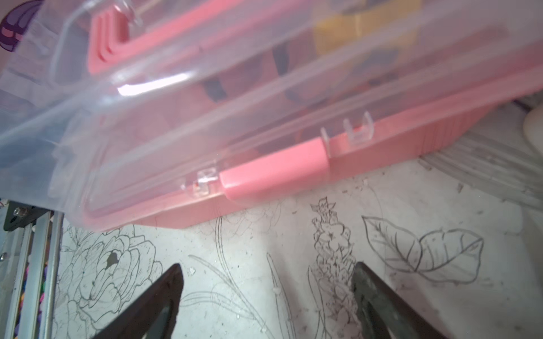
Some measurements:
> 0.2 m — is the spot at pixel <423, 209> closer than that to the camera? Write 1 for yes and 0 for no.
1
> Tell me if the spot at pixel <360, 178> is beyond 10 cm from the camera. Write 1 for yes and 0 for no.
1
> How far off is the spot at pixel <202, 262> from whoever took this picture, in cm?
About 16.1 cm.
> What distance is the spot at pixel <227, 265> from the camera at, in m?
About 0.155 m.
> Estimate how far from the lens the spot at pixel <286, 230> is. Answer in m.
About 0.151 m.
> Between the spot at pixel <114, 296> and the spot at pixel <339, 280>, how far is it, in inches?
About 7.8 in.
